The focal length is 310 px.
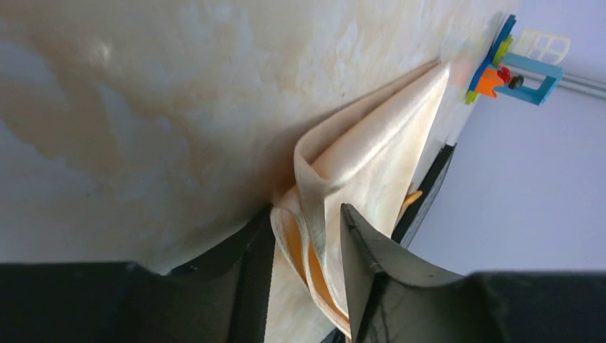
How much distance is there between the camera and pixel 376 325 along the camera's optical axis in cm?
7.1

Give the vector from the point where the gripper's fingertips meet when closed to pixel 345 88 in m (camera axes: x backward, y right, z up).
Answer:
(-0.008, 0.019, 0.061)

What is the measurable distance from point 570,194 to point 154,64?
1.00 meters

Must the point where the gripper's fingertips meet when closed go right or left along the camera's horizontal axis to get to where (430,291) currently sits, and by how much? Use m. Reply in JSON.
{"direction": "right", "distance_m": 0.017}

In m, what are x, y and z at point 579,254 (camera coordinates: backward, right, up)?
(-0.758, 0.673, -0.205)

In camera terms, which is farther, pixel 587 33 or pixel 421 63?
pixel 587 33

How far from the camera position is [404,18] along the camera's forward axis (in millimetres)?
178

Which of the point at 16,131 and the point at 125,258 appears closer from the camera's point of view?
the point at 16,131

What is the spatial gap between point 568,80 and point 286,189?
971 millimetres

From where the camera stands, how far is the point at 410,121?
235 millimetres

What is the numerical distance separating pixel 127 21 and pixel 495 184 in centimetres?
96.8

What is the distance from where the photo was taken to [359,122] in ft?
0.59

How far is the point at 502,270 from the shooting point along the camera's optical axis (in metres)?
0.81

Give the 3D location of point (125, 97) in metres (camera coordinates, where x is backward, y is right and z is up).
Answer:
(-0.070, -0.042, 0.017)

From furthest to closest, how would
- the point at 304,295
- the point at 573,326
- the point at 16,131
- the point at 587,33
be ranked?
the point at 587,33 → the point at 304,295 → the point at 16,131 → the point at 573,326

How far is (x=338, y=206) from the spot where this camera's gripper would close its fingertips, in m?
0.03

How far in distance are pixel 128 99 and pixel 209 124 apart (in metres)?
0.03

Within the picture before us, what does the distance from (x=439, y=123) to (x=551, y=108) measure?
58.5 centimetres

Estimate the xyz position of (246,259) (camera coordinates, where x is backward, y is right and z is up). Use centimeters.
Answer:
(-8.5, -1.7, -2.4)

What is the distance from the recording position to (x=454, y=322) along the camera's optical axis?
0.130 feet

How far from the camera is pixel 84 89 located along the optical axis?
0.204 ft

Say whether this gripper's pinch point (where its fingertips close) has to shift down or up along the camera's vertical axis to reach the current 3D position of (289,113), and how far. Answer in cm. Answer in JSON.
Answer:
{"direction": "up", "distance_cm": 4.3}

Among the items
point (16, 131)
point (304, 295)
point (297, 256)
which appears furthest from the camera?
point (304, 295)

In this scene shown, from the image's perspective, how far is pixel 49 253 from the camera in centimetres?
7.1

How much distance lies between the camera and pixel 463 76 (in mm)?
450

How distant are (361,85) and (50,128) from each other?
0.467 feet
